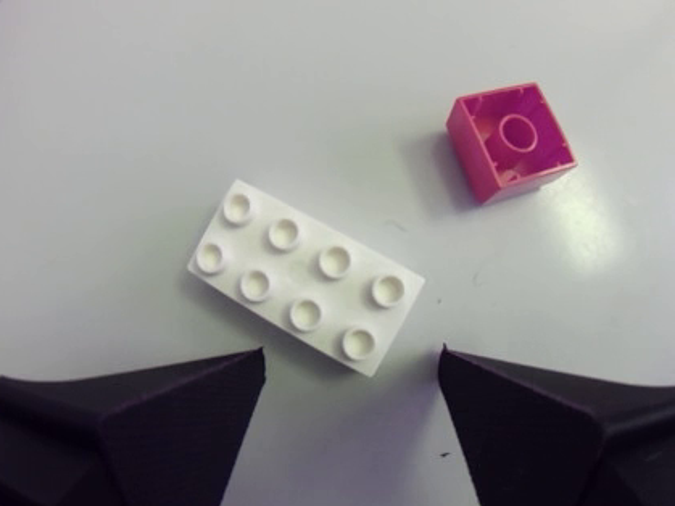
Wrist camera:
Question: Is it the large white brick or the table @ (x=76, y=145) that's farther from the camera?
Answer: The more distant is the table.

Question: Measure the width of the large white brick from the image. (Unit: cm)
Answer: I'd put it at 3.1 centimetres.

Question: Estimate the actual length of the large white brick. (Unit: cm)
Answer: About 6.2 centimetres.

